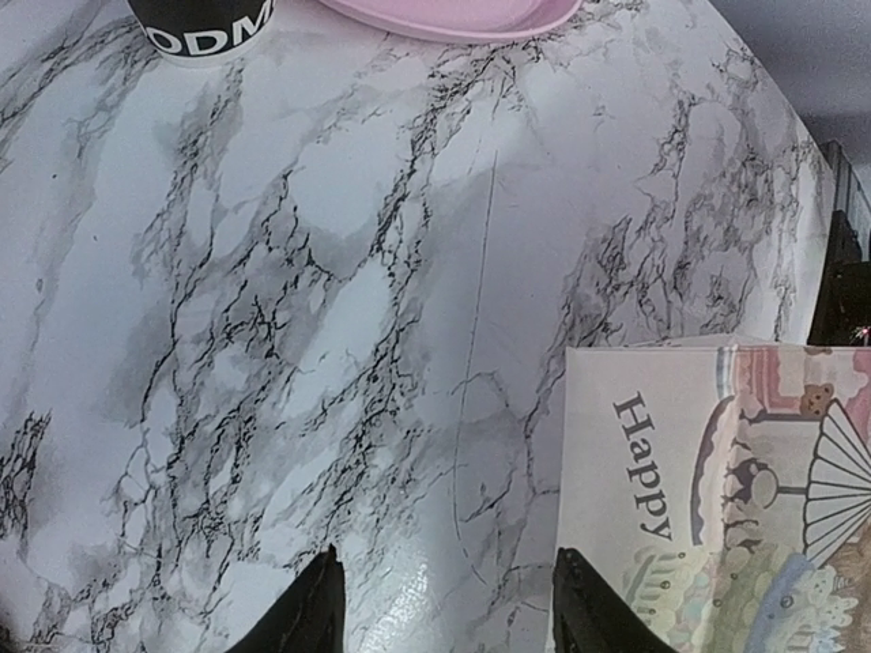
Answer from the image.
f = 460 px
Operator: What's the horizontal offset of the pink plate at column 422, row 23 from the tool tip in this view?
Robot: Left: 1.3 cm
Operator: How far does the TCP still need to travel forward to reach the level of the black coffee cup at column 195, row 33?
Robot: 11.7 cm
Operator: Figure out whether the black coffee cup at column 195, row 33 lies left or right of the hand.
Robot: Left
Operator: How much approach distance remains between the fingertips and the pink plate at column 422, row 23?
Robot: 18.5 cm
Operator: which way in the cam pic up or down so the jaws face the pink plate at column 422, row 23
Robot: Up
